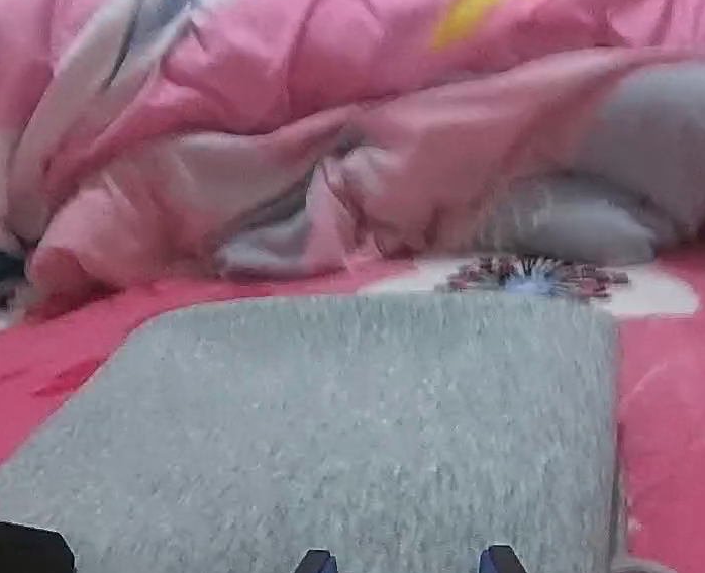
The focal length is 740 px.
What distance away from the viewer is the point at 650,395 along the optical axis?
32.2cm

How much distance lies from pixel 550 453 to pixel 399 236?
1.466ft

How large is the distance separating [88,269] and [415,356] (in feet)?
1.495

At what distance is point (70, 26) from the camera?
0.609 metres

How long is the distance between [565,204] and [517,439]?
15.00 inches

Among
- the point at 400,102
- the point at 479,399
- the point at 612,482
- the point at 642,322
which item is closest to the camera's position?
the point at 612,482

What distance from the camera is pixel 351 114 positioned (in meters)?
0.632

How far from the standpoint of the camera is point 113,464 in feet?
0.789

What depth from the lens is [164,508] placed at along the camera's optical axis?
0.653 ft

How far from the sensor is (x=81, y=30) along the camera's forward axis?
0.609 m

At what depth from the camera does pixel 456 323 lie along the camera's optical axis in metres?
0.288

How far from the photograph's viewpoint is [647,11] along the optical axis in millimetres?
611

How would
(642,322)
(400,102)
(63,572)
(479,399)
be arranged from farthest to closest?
(400,102) → (642,322) → (479,399) → (63,572)

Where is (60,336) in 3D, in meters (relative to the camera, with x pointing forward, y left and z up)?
(0.592, 0.243, -0.035)

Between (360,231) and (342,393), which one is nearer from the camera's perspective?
(342,393)

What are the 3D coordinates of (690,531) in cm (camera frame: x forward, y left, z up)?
(21.7, -10.9, -7.7)

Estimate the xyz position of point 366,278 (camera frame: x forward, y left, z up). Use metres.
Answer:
(0.598, -0.011, 0.006)

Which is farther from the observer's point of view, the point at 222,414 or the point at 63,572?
the point at 222,414

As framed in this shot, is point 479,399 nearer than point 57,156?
Yes

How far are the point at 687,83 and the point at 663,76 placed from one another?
0.065 feet

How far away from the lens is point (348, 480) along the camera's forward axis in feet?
0.639

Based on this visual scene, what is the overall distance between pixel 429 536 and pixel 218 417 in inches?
4.81

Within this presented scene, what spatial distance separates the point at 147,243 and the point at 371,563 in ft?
1.829
